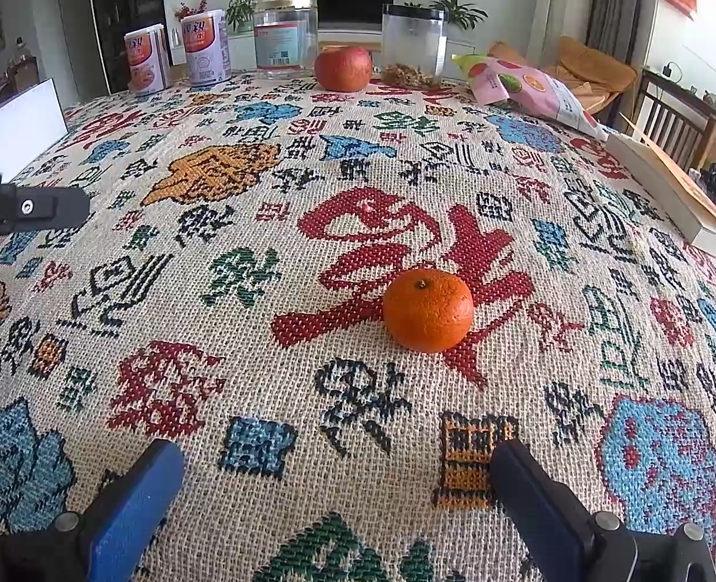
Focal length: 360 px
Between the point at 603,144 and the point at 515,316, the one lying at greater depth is the point at 603,144.
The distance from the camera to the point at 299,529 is nine centimetres.
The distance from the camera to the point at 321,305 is fifteen centimetres.
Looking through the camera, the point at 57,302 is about fifteen centimetres away.
